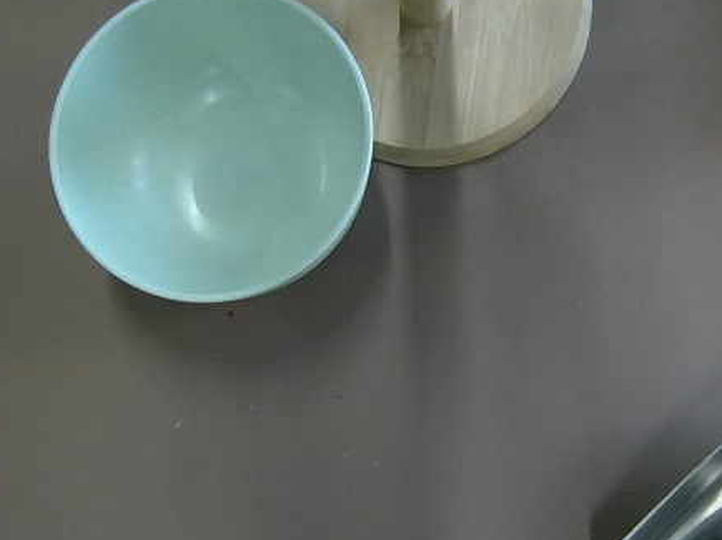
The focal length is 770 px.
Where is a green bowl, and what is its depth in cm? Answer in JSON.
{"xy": [212, 140], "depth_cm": 35.9}
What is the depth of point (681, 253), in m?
0.35
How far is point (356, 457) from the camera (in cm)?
35.7
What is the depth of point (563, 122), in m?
0.36
